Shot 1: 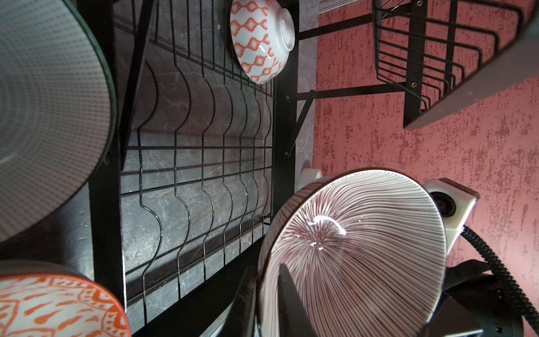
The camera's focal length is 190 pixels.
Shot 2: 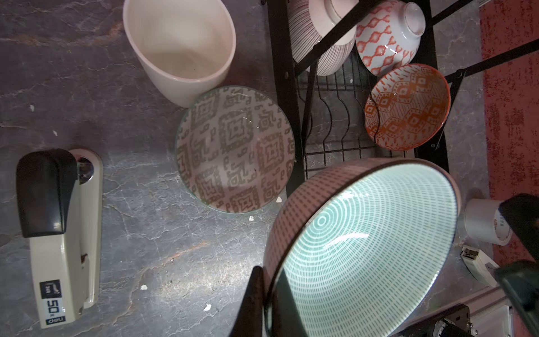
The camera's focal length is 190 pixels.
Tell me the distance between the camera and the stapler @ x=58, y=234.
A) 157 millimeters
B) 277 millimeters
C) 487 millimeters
A
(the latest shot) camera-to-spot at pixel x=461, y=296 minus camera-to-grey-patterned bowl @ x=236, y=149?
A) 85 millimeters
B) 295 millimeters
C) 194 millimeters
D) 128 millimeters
C
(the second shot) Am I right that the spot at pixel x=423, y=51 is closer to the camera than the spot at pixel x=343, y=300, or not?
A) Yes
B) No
B
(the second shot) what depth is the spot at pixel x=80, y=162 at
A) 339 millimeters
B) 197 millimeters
B
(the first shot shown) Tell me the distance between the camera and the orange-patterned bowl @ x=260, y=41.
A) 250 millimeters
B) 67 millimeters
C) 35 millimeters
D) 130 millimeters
A
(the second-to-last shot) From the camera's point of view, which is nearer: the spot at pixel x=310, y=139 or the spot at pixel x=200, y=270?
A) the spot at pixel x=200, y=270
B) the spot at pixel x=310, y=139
A
